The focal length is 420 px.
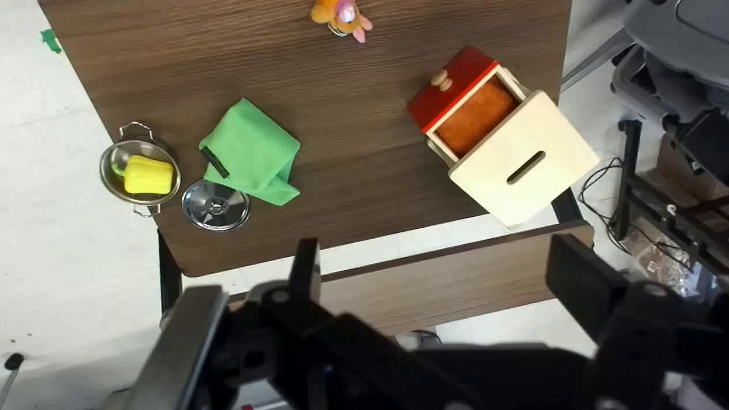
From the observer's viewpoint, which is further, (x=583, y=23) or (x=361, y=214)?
(x=583, y=23)

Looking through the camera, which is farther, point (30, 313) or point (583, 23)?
point (30, 313)

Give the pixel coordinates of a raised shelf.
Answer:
(427, 290)

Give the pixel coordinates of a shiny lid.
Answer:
(217, 206)

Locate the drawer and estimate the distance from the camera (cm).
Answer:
(463, 87), 50.3 cm

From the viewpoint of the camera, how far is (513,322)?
2164 millimetres

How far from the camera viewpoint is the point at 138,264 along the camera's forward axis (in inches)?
63.06

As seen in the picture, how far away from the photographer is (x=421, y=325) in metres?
0.768

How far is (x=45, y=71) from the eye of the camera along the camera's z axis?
1.188 m

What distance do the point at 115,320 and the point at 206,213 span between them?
1.427m

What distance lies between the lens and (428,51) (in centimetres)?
54.9

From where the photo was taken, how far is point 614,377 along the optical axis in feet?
0.248

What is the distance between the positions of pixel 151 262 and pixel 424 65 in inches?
56.39

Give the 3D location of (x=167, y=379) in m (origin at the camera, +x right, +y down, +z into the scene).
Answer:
(-0.039, 0.035, 0.084)

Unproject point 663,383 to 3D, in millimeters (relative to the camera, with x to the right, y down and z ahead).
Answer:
(54, 32, 76)

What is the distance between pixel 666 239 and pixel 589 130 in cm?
51.4

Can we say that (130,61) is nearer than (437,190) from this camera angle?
Yes

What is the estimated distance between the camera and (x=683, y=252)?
149.4cm

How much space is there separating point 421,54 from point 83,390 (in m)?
2.229

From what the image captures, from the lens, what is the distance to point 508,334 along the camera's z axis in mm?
2214
